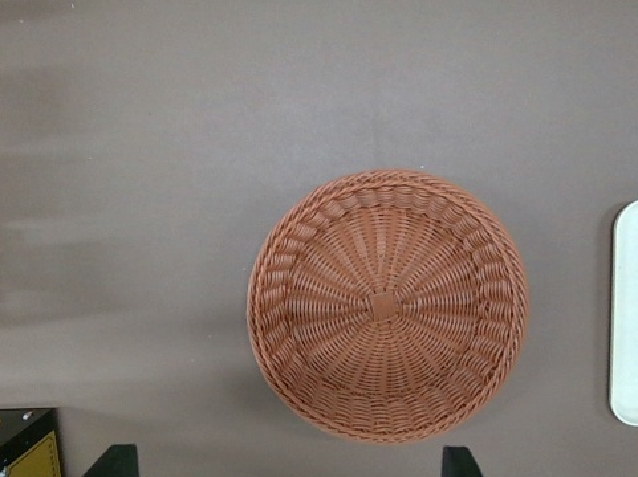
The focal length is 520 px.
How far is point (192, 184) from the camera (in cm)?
57.2
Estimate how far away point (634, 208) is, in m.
0.571
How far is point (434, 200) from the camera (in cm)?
53.2
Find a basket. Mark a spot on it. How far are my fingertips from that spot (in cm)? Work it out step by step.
Where the fingertips would meet: at (294, 453), depth: about 16.3 cm
Basket: at (386, 305), depth: about 57.8 cm
Ahead = object depth - fingertip depth = 57.8 - 16.3 = 41.5 cm
Right of the fingertips: about 7.3 cm
Down from the fingertips: about -3.4 cm
Total distance = sqrt(ahead^2 + right^2 + down^2) = sqrt(41.5^2 + 7.3^2 + (-3.4)^2) = 42.3 cm
